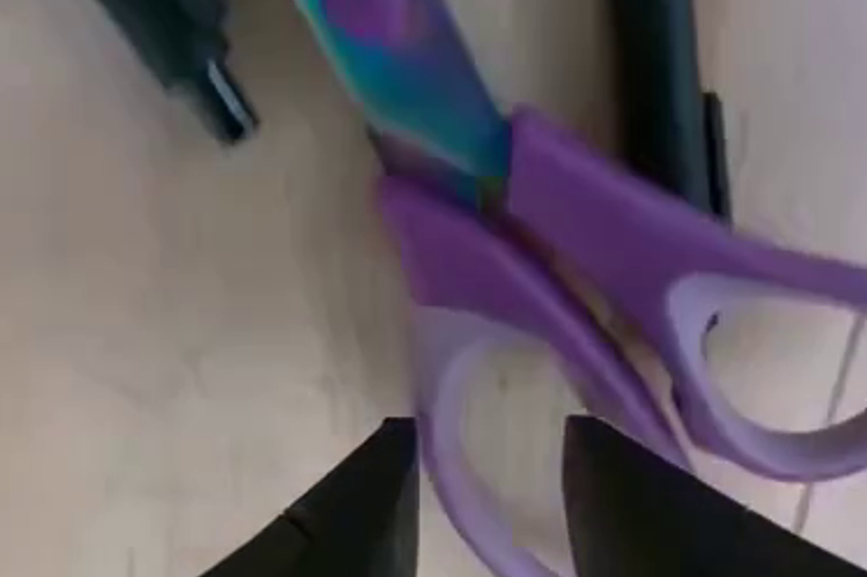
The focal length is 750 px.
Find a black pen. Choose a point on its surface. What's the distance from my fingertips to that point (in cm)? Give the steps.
Where the fingertips would meet: pixel (509, 463), depth: about 10.9 cm
Black pen: pixel (666, 105), depth: about 10.2 cm
Ahead = object depth - fingertip depth = 10.2 - 10.9 = -0.7 cm
Right of the fingertips: about 2.1 cm
Down from the fingertips: about -5.0 cm
Straight-line distance = sqrt(ahead^2 + right^2 + down^2) = sqrt((-0.7)^2 + 2.1^2 + (-5.0)^2) = 5.5 cm
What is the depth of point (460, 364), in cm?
11.5
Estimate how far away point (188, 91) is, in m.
0.096
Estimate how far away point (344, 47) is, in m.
0.091
